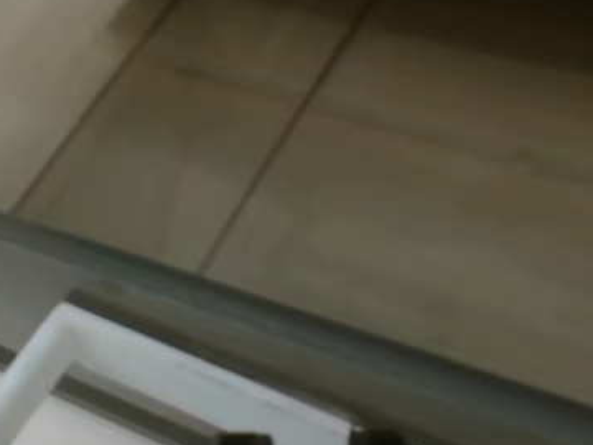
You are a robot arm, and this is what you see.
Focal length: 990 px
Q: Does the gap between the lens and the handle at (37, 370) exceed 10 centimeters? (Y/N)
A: Y
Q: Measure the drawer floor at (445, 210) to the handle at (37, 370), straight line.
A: 12.8 centimeters
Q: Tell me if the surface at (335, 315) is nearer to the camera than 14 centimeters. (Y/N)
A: N
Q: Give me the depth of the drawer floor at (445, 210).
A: 27.7 centimeters
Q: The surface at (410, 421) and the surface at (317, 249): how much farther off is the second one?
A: 11.7 centimeters
